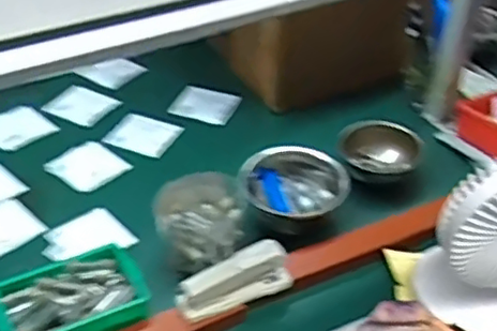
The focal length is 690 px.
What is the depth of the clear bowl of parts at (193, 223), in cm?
79.5
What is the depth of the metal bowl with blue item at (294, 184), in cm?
83.7
